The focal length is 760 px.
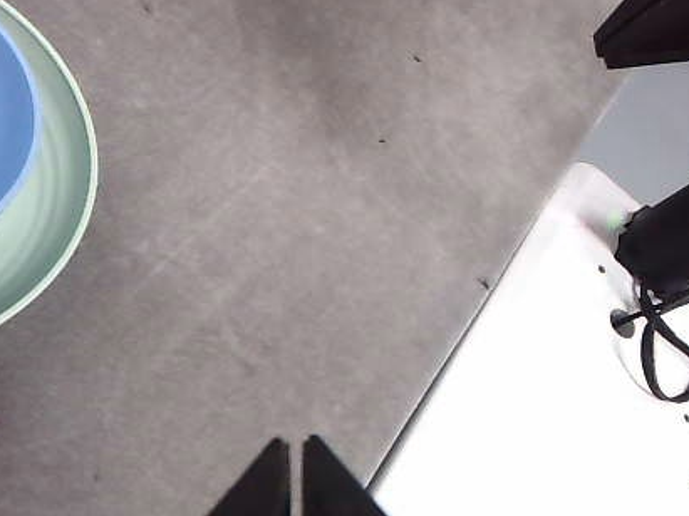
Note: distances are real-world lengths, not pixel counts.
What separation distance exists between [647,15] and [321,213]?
202 mm

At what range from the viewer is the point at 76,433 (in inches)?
12.26

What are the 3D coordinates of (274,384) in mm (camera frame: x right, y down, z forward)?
(-34, 61, 365)

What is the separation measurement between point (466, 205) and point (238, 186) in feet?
0.504

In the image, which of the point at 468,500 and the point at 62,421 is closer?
the point at 62,421

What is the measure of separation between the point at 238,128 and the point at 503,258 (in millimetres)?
181

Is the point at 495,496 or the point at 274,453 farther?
the point at 495,496

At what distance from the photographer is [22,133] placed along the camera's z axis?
31.1cm

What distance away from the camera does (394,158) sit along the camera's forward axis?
467 millimetres

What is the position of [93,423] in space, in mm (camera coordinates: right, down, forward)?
(-107, 70, 316)

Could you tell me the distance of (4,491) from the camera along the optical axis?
0.289m

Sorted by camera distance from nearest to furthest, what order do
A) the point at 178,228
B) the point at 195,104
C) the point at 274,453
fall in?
the point at 274,453
the point at 178,228
the point at 195,104

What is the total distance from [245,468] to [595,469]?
211 millimetres

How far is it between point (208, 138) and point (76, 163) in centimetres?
9.2

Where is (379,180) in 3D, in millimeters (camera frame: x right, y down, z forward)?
(21, -46, 454)

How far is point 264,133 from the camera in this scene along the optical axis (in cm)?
42.5

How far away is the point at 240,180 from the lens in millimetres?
405

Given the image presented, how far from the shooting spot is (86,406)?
0.318 metres

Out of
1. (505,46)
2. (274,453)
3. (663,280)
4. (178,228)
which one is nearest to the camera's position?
(274,453)

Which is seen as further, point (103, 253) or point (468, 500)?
point (468, 500)

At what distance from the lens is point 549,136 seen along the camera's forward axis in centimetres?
54.9

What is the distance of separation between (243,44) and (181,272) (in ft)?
0.506

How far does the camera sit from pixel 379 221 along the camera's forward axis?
441 millimetres
